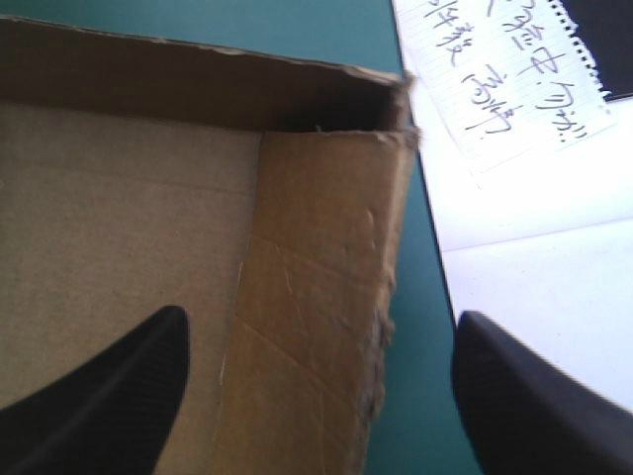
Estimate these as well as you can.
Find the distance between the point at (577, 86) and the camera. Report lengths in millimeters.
Somewhere near 255 mm.

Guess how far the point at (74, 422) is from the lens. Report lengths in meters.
It's roughly 0.071 m from the lens.

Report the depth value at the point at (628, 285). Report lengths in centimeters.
I'd say 24.3 cm.

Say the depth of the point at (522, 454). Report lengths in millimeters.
Somewhere near 86 mm.

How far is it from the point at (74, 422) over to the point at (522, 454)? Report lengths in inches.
That's roughly 2.9 in.

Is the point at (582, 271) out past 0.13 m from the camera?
yes

